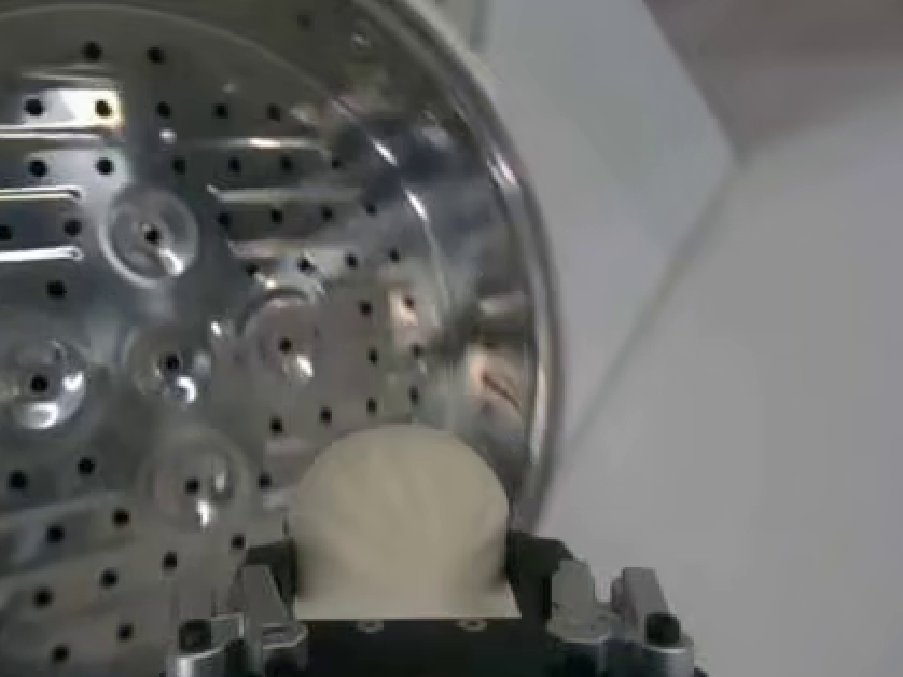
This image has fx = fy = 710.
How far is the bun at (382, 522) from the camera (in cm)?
23.1
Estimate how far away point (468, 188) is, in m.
0.31
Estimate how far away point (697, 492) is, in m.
0.49
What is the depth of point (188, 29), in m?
0.29
